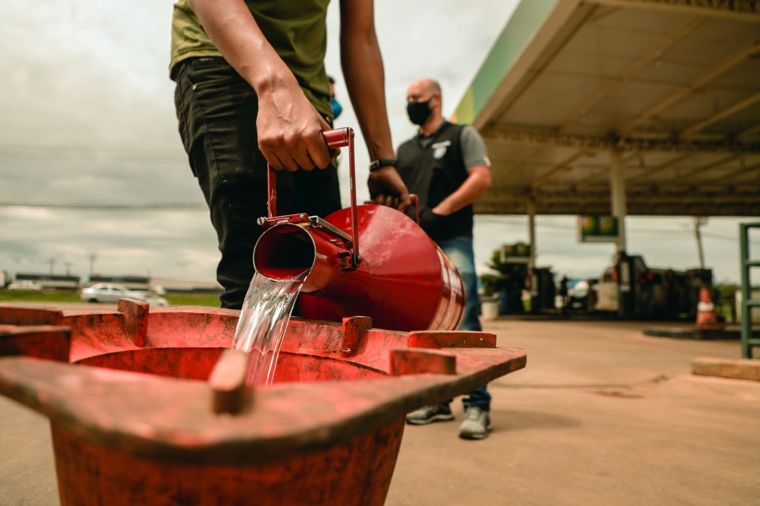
Looking through the camera, the blue jeans near (470, 302) is about 2.68 m away.
The physical width of the black trousers comes out to 0.35 m.
The true length of the man wearing face mask near (447, 219), not its pixel size, is 1.64 m.
